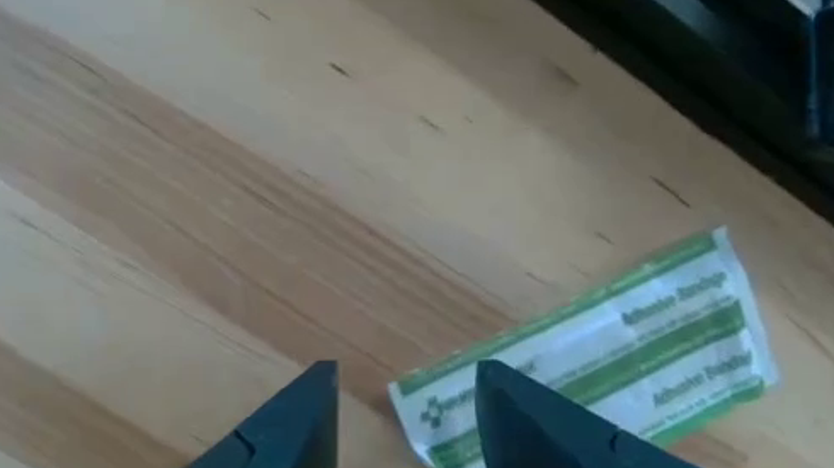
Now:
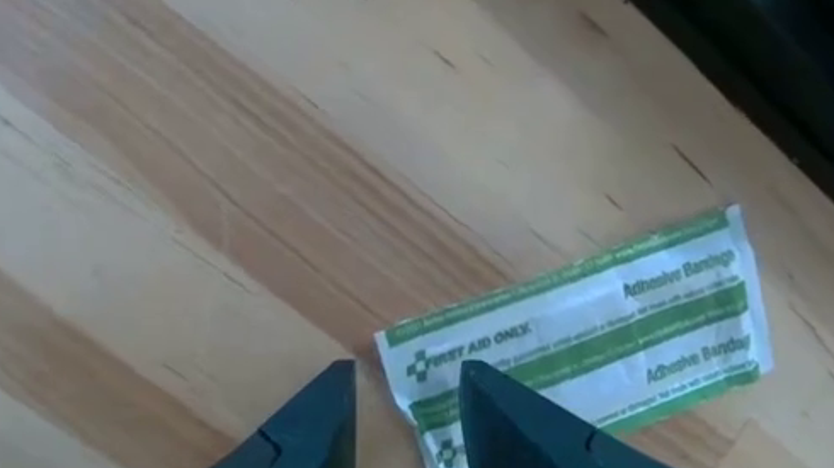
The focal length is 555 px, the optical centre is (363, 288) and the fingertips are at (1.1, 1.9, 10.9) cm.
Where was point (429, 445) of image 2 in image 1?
out of view
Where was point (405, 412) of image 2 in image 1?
[423, 457]
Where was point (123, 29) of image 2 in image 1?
[129, 128]
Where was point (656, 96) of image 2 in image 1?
[632, 134]
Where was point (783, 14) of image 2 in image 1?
[738, 51]
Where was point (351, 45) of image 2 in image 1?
[341, 120]
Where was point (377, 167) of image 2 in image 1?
[376, 230]
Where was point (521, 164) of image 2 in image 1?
[512, 212]
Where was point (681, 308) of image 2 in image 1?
[680, 332]
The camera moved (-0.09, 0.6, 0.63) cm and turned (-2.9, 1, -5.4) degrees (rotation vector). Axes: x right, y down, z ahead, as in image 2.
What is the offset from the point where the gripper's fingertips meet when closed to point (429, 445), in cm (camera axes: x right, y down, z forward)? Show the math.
In image 1: out of view, so can't triangulate
Depth by eye ≈ 11.6 cm
Right of the camera = (x − centre x) × depth / focal length = (429 − 363) × 11.6 / 555 = 1.4 cm
Down from the camera = (y − centre y) × depth / focal length = (445 − 288) × 11.6 / 555 = 3.3 cm
From the fingertips = (right, down, depth) − fingertips = (1.4, 3.3, 11.6) − (1.1, 1.9, 10.9) = (0.3, 1.4, 0.7) cm
Is that point where the fingertips would close? maybe
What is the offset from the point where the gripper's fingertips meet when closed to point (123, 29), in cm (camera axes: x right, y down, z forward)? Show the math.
In image 1: (129, 128)
Lens distortion: small
With the camera's turn undone = (129, 128) rotated by (2.9, -1, 5.4) degrees = (131, 73)
Disparity in y = 73 − 29 = 44 px
Pixels from centre = 73 − 288 = -215 px
Depth = (focal length × move down − pixels from centre × move ahead) / disparity = (555 × 0.6 − (-215) × 0.63) / 44 = (333 − (-135.45)) / 44 = 468.45 / 44 = 10.6 cm
Right of the camera = (x − centre x) × depth / focal length = (123 − 363) × 10.6 / 555 = -4.6 cm
Down from the camera = (y − centre y) × depth / focal length = (29 − 288) × 10.6 / 555 = -4.9 cm
From the fingertips = (right, down, depth) − fingertips = (-4.6, -4.9, 10.6) − (1.1, 1.9, 10.9) = (-5.7, -6.8, -0.3) cm
Is that point where the fingertips would close? no
